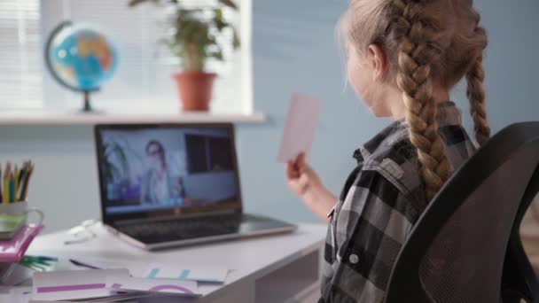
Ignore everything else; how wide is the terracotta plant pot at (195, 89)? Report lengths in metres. 0.134 m.
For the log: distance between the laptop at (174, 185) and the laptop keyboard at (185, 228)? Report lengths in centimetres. 14.9 cm.
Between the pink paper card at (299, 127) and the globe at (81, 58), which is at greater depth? The globe.
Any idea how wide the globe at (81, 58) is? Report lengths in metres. 0.238 m.
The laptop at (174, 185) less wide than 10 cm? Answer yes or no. No.
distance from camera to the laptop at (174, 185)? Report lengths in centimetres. 203.4 cm.
